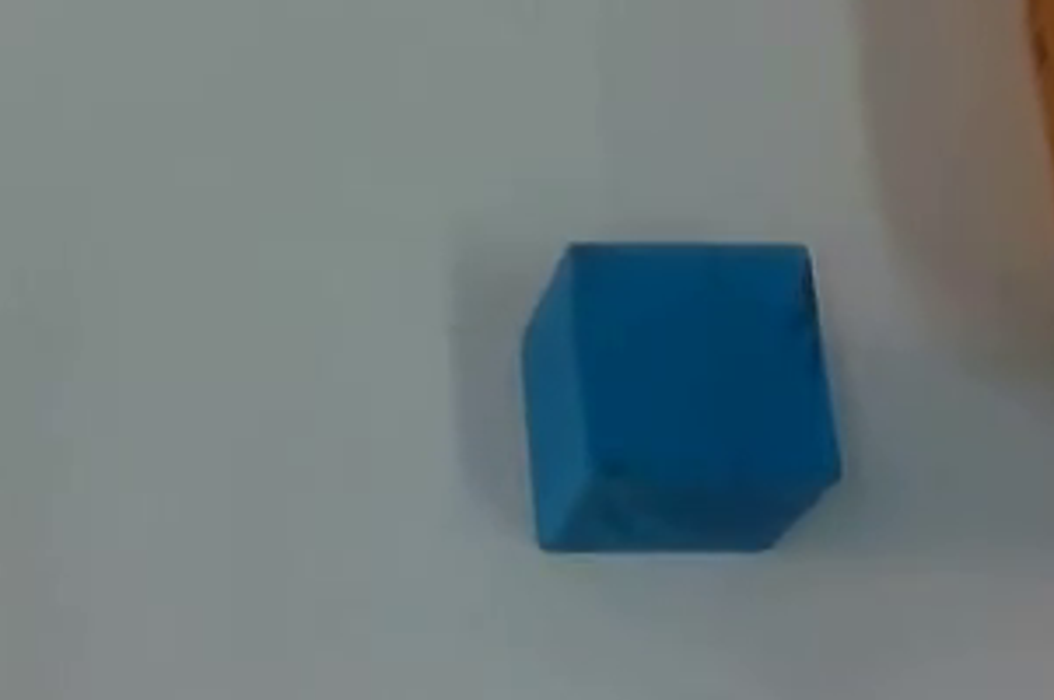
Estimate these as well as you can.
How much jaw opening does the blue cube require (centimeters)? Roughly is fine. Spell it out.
Six centimetres.
